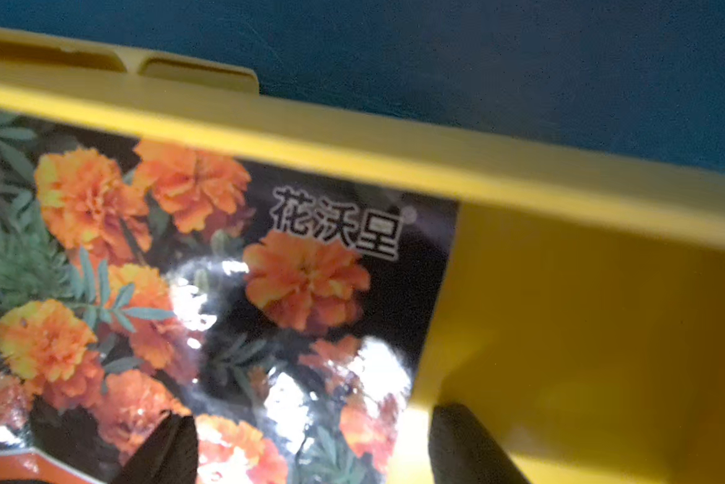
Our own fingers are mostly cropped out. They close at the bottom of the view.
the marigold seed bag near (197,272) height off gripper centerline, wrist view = 28 mm up
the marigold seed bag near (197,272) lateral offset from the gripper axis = 31 mm to the left
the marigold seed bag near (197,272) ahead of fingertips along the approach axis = 25 mm
